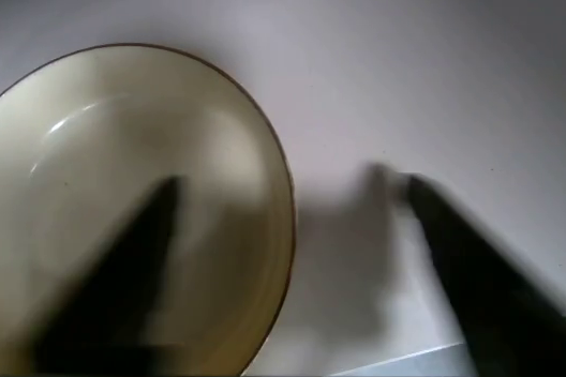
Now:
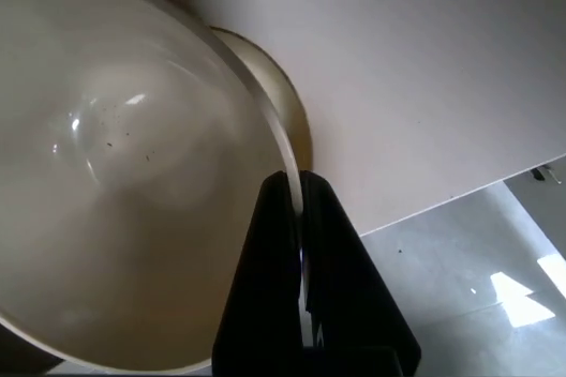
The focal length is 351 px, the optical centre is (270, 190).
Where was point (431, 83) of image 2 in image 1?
[446, 175]
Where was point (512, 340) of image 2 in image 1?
out of view
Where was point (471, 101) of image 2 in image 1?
[495, 206]
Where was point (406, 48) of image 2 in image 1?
[419, 130]
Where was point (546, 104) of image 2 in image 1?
out of view
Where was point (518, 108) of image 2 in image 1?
[553, 225]
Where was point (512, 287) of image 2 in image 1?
out of view
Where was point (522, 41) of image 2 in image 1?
[557, 145]
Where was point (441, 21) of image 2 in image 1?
[461, 107]
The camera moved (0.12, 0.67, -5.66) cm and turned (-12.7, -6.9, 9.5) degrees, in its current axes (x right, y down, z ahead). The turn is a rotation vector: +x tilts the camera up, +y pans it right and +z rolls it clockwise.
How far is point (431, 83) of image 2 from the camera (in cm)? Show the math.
Same point in image 1: (446, 175)
Lens distortion: small
Without the rotation = (446, 175) rotated by (12.7, 6.9, -9.5) degrees = (500, 54)
Shift in x = 500 - 431 = 69 px
Pixels from centre = 500 - 270 = 230 px
Depth = (focal length × move right - pixels from centre × move ahead) / shift = (351 × 0.12 - 230 × (-5.66)) / 69 = (42.12 - (-1301.8)) / 69 = 1343.92 / 69 = 19.5 cm
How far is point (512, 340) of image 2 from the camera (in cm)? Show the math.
Same point in image 1: out of view, so can't triangulate
Estimated depth ≈ 54.1 cm
